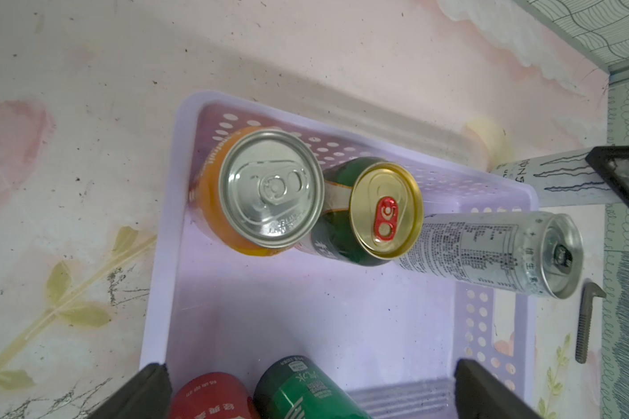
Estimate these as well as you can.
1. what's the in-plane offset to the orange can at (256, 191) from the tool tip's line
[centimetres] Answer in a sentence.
To center the orange can at (256, 191) on the tool axis, the gripper moves 2.7 cm left and 3.0 cm up.
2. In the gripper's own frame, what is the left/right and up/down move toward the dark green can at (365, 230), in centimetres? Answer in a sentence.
To face the dark green can at (365, 230) head-on, the hand should translate 3.1 cm right and 0.0 cm up.
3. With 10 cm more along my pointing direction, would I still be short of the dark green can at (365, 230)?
no
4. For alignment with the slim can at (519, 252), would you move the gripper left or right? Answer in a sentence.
Horizontally, the slim can at (519, 252) is offset from the gripper to the right.
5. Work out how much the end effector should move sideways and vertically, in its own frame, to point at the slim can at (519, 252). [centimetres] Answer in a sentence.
The in-plane displacement from the gripper axis to the slim can at (519, 252) amounts to 14.1 cm right and 2.7 cm down.
